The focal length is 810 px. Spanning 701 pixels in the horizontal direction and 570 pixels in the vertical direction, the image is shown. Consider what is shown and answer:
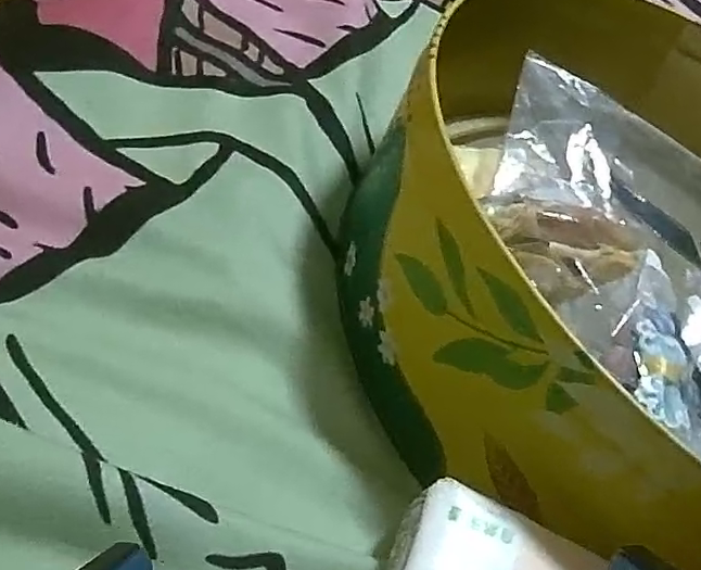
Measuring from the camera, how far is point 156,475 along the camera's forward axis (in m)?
0.203

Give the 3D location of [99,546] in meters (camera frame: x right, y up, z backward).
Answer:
(-0.060, -0.061, -0.178)

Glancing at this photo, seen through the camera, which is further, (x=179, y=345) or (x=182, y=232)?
(x=182, y=232)

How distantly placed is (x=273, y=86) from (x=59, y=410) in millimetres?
176

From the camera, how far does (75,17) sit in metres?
0.309

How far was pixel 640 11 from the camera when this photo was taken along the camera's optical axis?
0.355 m

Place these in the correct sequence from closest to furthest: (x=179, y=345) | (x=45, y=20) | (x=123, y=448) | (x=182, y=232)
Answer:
(x=123, y=448)
(x=179, y=345)
(x=182, y=232)
(x=45, y=20)

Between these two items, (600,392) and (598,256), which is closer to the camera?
(600,392)

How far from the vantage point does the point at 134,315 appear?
0.238 metres

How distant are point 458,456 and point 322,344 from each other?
60 millimetres

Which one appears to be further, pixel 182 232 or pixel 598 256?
pixel 182 232

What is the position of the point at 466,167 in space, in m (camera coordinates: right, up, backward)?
(0.044, 0.045, -0.304)

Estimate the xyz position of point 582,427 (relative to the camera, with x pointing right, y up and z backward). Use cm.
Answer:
(5.7, -3.5, -19.2)

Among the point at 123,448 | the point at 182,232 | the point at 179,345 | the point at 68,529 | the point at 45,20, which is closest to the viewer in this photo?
the point at 68,529

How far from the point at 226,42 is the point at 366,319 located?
0.502ft

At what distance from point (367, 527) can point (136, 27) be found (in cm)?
22.2

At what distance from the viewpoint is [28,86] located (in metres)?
0.278

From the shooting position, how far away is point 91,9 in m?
0.315

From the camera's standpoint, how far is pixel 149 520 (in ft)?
0.597

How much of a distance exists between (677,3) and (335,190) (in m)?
0.429

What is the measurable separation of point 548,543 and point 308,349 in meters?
0.099

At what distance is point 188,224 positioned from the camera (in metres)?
0.267

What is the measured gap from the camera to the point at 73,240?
0.816ft
